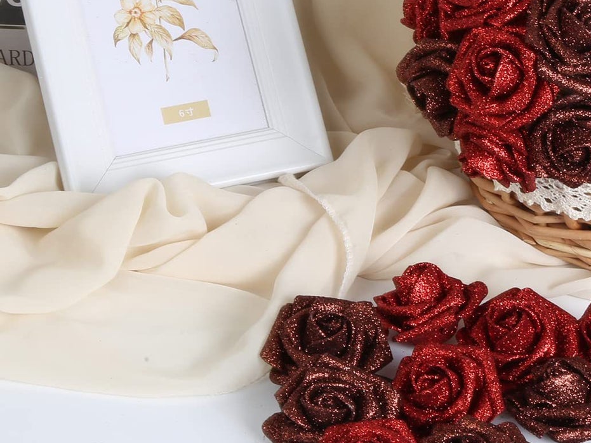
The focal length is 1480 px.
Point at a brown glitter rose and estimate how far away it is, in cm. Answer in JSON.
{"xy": [325, 406], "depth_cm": 85.8}
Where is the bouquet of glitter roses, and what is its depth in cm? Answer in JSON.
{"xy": [463, 406], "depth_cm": 85.9}
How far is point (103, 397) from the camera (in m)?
0.93
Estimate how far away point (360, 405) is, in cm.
85.9
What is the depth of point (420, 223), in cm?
105.5
